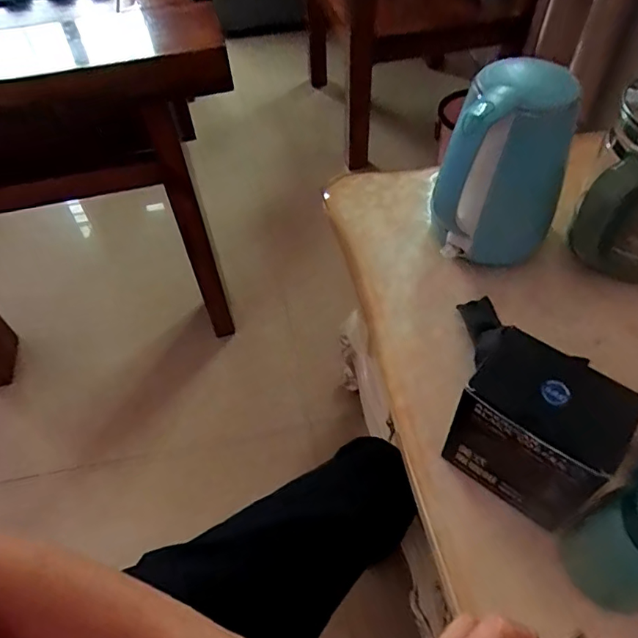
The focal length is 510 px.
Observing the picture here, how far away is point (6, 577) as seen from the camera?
0.261 meters

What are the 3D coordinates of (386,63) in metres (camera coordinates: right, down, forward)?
(0.266, -1.013, 2.021)

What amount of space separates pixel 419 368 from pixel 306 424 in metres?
0.651

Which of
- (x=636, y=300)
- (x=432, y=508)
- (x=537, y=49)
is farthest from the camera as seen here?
(x=537, y=49)

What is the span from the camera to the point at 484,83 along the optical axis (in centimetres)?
56.0

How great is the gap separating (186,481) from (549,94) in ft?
3.303

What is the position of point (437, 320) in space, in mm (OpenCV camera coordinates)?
(143, 1, 616)

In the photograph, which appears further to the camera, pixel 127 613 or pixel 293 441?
pixel 293 441

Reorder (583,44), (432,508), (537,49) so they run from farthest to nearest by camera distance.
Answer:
(537,49) → (583,44) → (432,508)

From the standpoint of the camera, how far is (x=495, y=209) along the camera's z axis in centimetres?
58.8

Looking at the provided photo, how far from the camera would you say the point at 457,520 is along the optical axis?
47.9 centimetres

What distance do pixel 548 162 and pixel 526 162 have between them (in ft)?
0.108

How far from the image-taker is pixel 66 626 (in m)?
0.262

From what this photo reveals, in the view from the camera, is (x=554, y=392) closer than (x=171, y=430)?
Yes

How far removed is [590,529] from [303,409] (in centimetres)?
83.0

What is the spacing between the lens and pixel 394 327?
61.5cm

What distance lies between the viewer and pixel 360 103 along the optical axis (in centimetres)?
183.2

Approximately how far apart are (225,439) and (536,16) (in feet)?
5.342

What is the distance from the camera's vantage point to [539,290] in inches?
25.43

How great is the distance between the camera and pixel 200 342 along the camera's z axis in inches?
54.25

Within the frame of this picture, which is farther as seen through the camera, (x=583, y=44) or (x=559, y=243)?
(x=583, y=44)

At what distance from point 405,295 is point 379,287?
36mm

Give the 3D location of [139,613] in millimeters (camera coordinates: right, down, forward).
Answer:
(-98, 161, 279)
